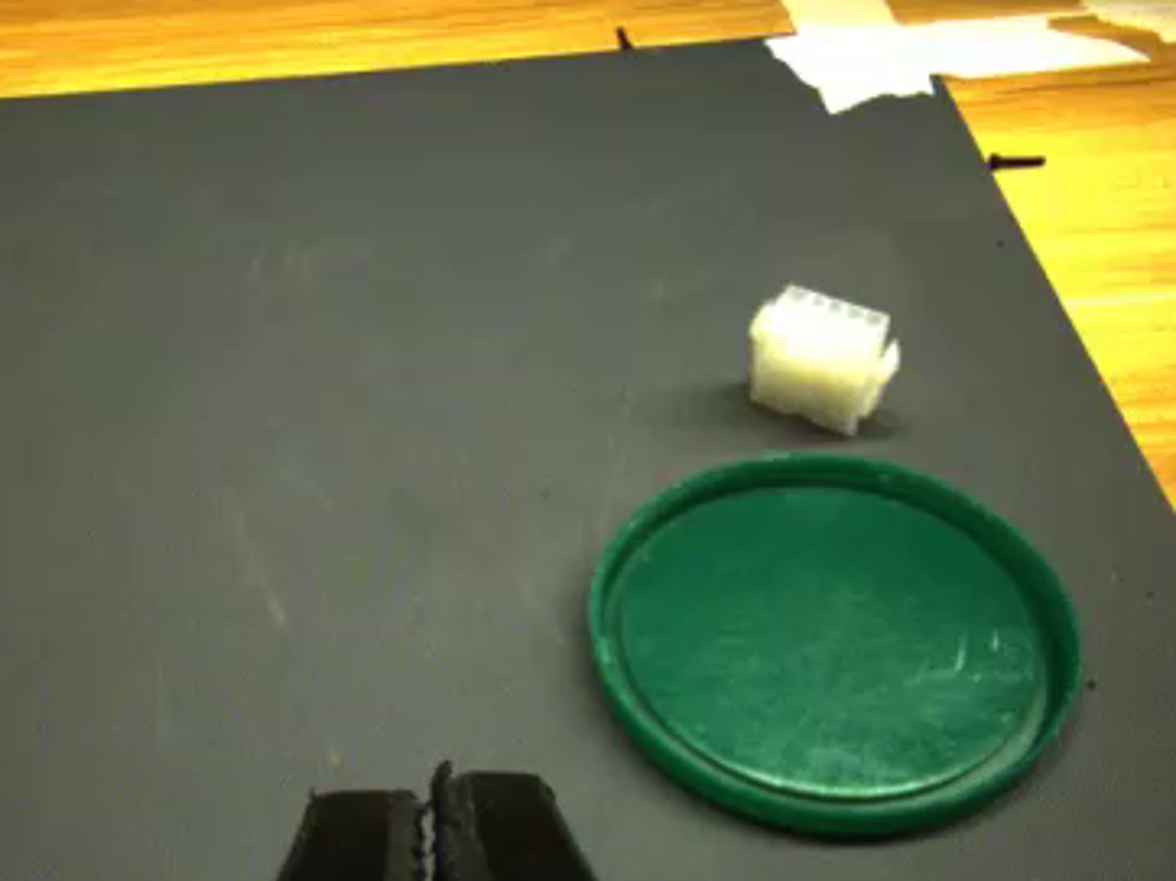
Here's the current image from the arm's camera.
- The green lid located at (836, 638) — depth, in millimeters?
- around 334 millimeters
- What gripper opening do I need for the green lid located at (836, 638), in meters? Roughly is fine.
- around 0.08 meters
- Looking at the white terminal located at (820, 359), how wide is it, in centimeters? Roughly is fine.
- around 3 centimeters
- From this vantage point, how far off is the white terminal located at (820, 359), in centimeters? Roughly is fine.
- around 37 centimeters
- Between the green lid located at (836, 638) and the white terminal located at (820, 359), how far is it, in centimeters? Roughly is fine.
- around 6 centimeters
